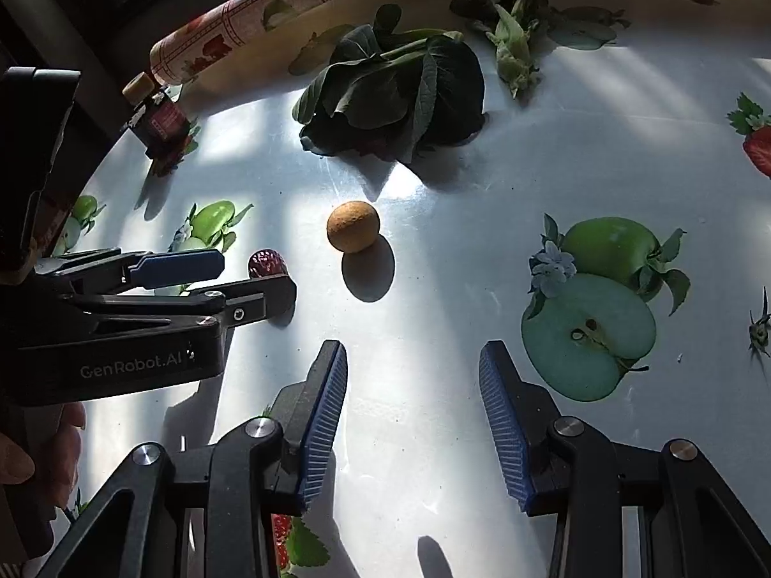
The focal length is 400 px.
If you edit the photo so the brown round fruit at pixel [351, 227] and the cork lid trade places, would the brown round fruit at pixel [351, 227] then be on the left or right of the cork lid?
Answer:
left
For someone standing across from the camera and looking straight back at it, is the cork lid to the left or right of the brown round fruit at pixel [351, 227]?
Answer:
right
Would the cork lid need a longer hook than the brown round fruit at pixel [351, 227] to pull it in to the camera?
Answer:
yes
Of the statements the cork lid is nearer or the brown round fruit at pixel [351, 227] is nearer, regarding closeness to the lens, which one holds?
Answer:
the brown round fruit is nearer
